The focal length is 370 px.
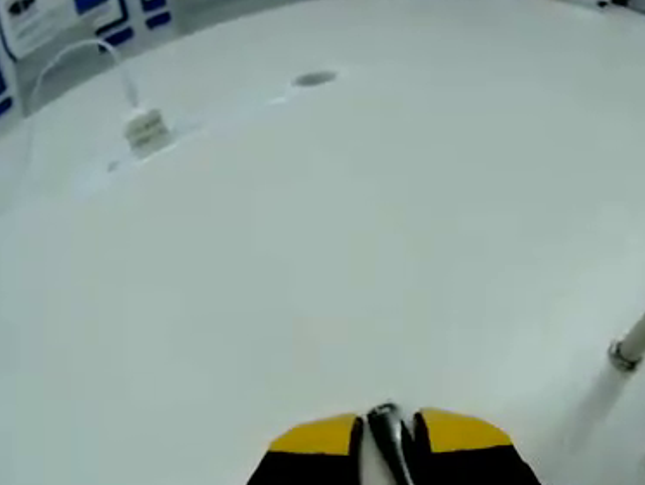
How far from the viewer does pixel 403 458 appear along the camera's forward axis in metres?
0.106

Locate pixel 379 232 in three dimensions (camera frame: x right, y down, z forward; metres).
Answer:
(0.029, -0.005, 0.185)

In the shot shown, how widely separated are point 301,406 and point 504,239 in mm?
123

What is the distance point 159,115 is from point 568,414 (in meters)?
0.336

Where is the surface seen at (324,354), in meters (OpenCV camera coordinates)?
(0.000, 0.045, 0.143)

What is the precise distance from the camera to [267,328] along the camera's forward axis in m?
0.156

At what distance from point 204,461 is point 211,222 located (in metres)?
0.135

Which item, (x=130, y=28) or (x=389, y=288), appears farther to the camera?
(x=130, y=28)

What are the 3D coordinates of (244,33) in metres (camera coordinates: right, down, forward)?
(-0.156, -0.377, 0.587)

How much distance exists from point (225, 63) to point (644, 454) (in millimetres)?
555

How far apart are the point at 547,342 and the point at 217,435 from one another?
0.453ft

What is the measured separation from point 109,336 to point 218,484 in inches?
3.86

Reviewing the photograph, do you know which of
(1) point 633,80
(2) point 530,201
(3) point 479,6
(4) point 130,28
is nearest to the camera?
(2) point 530,201

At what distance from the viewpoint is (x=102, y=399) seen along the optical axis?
0.463ft

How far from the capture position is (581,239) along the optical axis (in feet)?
0.517

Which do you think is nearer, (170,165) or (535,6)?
(170,165)

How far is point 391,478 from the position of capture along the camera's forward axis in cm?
10.6

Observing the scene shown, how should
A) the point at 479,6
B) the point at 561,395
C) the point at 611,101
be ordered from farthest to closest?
the point at 479,6 → the point at 611,101 → the point at 561,395

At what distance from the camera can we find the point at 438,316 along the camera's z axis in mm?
146

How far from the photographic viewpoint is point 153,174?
0.876 feet

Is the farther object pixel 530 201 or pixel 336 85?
pixel 336 85

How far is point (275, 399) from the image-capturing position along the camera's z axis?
0.436 feet

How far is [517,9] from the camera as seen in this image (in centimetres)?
58.7
